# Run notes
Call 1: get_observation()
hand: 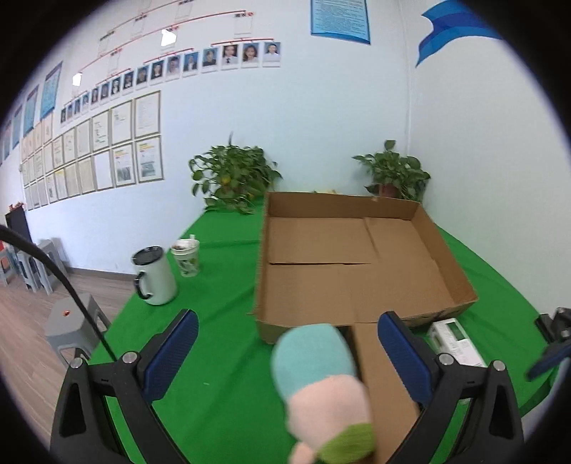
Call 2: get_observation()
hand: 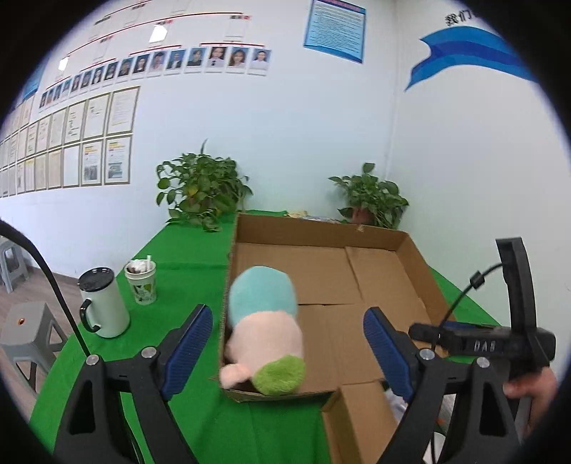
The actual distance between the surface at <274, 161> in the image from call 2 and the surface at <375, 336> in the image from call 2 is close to 117.9 cm.
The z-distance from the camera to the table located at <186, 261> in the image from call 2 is 59.2 cm.
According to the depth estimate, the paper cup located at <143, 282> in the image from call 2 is 37.0 cm from the camera.
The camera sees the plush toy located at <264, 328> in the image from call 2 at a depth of 23.8 cm.
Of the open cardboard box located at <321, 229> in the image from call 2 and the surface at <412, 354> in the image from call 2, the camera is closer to the surface at <412, 354> in the image from call 2.
